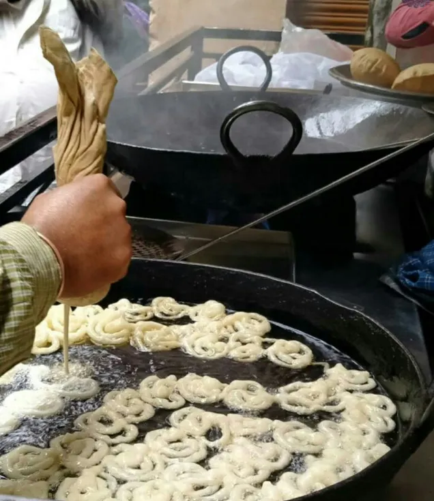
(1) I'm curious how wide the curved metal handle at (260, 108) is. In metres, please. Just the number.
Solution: 0.12
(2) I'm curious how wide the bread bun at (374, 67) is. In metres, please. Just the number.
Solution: 0.09
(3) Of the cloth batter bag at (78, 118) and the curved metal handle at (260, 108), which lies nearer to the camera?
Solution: cloth batter bag
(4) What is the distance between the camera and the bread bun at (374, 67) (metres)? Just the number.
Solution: 1.79
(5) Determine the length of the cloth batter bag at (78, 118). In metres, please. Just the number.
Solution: 0.30
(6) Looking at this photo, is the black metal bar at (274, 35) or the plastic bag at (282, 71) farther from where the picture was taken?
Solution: black metal bar
